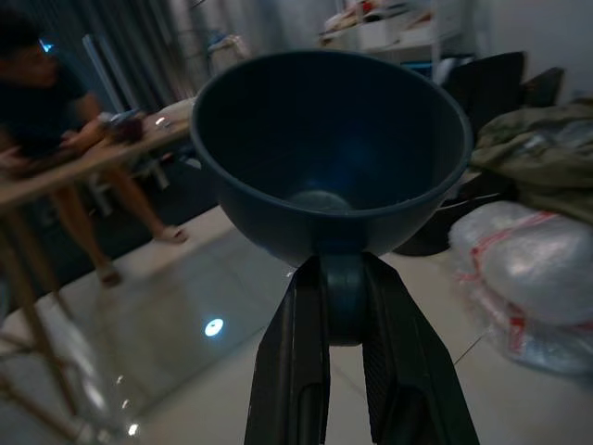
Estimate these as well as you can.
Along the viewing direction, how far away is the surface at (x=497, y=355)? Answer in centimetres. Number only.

101.3

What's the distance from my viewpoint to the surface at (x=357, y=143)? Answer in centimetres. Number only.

15.8

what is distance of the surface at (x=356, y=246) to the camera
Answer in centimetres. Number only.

9.9

